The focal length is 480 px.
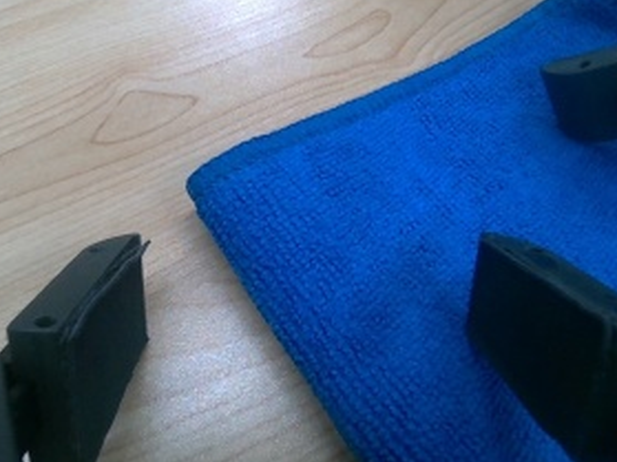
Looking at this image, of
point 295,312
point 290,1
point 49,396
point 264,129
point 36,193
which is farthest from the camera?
point 290,1

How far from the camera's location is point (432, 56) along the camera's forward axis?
157 mm

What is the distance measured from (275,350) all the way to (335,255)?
0.03 m

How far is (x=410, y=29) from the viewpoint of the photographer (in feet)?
0.53

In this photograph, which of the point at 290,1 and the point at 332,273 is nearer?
the point at 332,273

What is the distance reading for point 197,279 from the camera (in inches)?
4.31

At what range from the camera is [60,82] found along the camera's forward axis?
0.13m

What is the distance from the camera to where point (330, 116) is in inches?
4.64

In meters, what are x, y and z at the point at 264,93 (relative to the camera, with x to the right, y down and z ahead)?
(-0.013, -0.040, 0.138)

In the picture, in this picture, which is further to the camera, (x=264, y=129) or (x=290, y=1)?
(x=290, y=1)

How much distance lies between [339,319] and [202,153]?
6.1 cm

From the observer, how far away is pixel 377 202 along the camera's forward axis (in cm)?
10.6

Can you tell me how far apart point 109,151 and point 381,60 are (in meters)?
0.09

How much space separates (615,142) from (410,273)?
7.5 centimetres

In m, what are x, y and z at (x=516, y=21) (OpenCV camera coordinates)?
(0.063, -0.065, 0.156)

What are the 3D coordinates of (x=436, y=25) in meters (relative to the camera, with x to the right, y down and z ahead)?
(0.042, -0.068, 0.164)

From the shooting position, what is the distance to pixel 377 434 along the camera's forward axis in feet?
0.27

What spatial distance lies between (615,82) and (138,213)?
112mm

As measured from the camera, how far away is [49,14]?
0.14 meters

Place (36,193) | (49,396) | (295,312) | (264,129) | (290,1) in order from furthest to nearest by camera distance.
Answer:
(290,1)
(264,129)
(36,193)
(295,312)
(49,396)

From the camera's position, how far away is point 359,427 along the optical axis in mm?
84

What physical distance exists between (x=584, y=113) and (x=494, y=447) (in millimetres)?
82

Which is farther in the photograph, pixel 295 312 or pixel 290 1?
pixel 290 1
